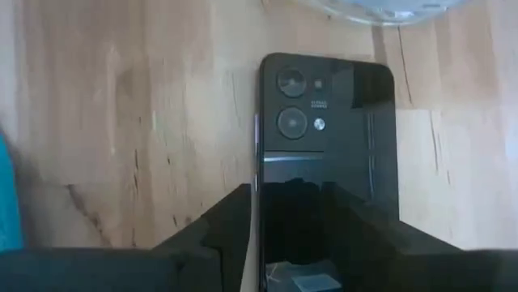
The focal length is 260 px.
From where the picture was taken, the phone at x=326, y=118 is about 129mm away.
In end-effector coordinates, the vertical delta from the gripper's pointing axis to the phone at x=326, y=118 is 24mm up.
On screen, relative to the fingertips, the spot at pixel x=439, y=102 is higher.
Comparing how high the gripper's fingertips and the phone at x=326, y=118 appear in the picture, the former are lower.
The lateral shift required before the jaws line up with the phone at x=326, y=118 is 22mm right.
